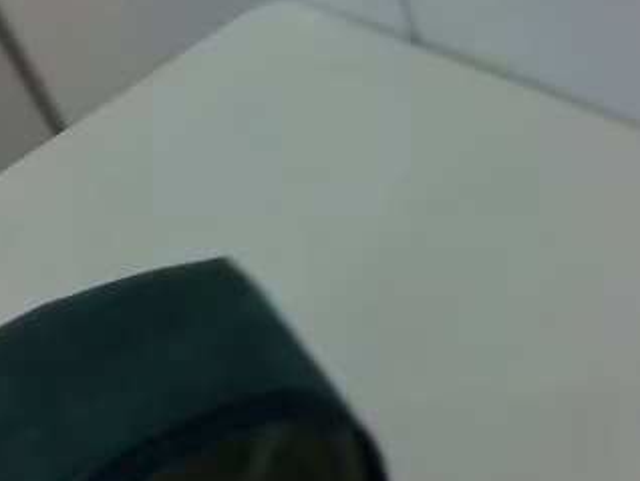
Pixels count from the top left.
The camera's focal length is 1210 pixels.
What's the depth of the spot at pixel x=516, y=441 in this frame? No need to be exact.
about 42 centimetres

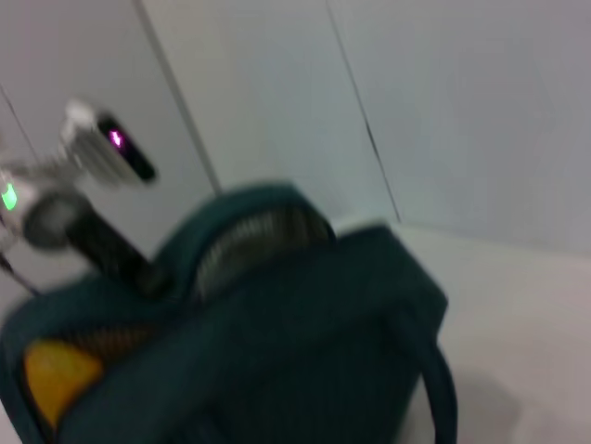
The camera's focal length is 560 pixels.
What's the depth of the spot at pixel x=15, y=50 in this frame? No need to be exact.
about 128 centimetres

